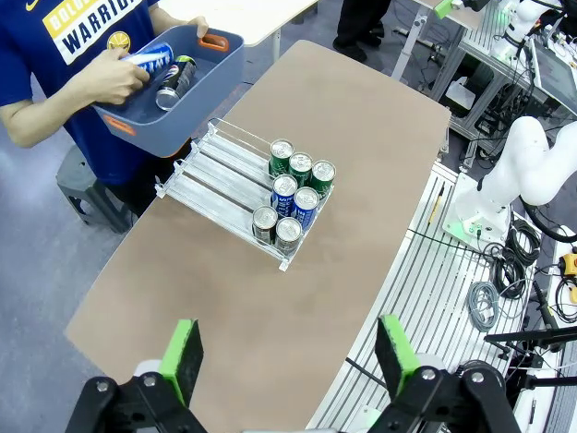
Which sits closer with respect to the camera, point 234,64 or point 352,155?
point 234,64

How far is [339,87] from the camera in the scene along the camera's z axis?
99.3cm

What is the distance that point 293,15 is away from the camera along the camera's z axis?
3.826ft

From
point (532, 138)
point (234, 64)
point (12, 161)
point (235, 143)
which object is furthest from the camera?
point (12, 161)

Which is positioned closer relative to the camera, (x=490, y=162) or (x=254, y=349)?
(x=254, y=349)

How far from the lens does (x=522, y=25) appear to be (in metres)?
1.067

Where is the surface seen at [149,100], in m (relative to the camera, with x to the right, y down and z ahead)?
(-0.283, -0.237, 0.609)

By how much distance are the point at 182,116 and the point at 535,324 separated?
1.223 meters

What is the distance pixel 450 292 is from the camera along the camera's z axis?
901 mm

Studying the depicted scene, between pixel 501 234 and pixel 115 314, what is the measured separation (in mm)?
1152

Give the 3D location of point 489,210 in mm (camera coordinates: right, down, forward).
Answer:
(605, -21, 875)

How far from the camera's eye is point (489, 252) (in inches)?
37.11

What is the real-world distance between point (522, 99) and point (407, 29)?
1.238 m

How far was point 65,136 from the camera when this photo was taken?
190.6 centimetres

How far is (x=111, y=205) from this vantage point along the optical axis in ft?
4.933

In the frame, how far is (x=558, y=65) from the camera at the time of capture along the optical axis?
4.606 ft

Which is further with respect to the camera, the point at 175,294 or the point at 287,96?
the point at 287,96

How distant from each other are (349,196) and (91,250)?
1.493 m

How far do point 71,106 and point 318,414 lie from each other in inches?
34.47

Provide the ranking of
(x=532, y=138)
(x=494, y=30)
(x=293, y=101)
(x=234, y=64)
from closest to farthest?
1. (x=234, y=64)
2. (x=532, y=138)
3. (x=293, y=101)
4. (x=494, y=30)

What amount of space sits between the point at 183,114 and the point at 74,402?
164.3 centimetres

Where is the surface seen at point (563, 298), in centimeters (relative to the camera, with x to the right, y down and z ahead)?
(97.9, 28.9, 86.5)

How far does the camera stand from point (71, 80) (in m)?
0.470
